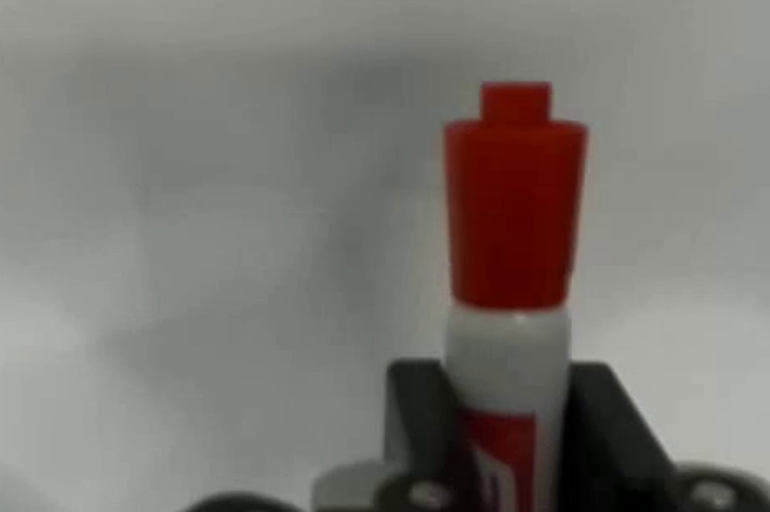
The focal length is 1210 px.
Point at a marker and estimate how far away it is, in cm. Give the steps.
Location: (513, 151)
Endpoints: (447, 333), (569, 342)
Apparent span = √((569 - 447)² + (342 - 333)²) = 122 px
True span ≈ 1.6 cm
Distance from the camera = focal length · true span / apparent span = 1210 · 1.6 / 122 = 15.9 cm
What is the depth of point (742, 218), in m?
0.251
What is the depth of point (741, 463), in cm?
26.4
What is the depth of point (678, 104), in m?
0.246
